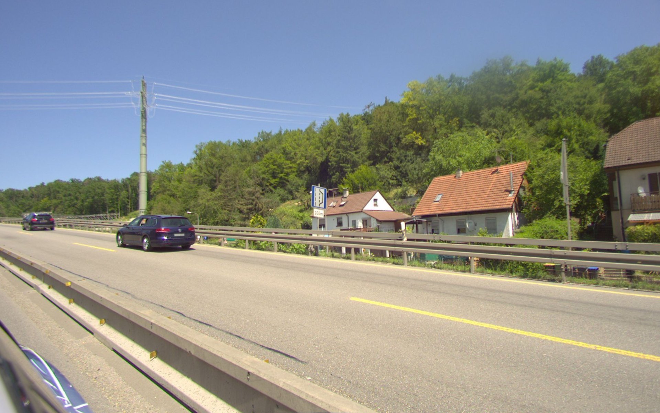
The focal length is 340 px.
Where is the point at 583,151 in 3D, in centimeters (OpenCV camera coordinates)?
(2754, -559, 3653)

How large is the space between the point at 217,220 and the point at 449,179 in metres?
55.5

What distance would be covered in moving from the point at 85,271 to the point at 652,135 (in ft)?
110

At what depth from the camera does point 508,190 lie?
30831 millimetres

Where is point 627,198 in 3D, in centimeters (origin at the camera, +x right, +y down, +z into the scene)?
(2039, -47, 2315)

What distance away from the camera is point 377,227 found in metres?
40.4

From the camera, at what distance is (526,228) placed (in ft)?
88.2

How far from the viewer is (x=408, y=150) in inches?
2873

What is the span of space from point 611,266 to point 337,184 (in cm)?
6417

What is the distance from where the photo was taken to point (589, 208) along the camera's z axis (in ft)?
89.8

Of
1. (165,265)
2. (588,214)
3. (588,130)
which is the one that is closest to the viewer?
(165,265)

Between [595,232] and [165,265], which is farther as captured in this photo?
[595,232]

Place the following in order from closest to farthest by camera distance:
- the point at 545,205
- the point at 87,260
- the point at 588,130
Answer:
the point at 87,260 → the point at 545,205 → the point at 588,130

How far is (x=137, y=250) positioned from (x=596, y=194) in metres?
32.3

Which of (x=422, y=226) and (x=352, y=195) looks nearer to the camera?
(x=422, y=226)

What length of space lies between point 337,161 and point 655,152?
50.5 metres

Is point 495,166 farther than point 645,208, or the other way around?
point 495,166

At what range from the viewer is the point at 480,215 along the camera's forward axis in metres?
32.2

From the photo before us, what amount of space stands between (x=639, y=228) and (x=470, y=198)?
14.2m

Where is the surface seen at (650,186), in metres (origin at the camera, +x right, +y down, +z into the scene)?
(21.20, -1.23, 22.34)

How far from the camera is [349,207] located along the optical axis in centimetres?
4807

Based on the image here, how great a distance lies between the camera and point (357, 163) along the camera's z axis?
66.9 metres

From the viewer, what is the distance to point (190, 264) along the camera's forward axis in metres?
10.2
